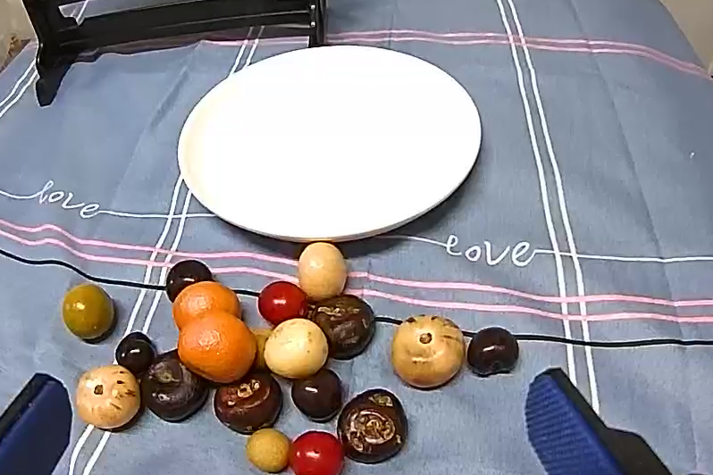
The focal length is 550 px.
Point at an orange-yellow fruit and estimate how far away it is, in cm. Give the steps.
Location: (215, 344)
Edges: (187, 322), (247, 370)
Size in the image = sqrt((247 - 187)^2 + (370 - 322)^2) = 77 px
True size ≈ 4.5 cm
Depth = focal length * true size / size in the image = 550 * 4.5 / 77 = 32.1 cm
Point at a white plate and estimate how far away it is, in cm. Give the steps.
Location: (339, 142)
Edges: (179, 143), (479, 143)
Size in the image = 479 - 179 = 300 px
True size ≈ 25.6 cm
Depth = focal length * true size / size in the image = 550 * 25.6 / 300 = 46.9 cm
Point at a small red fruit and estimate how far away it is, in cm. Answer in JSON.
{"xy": [314, 456], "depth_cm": 28.4}
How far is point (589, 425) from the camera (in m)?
0.086
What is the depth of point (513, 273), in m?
0.368
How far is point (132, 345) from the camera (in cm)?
35.2
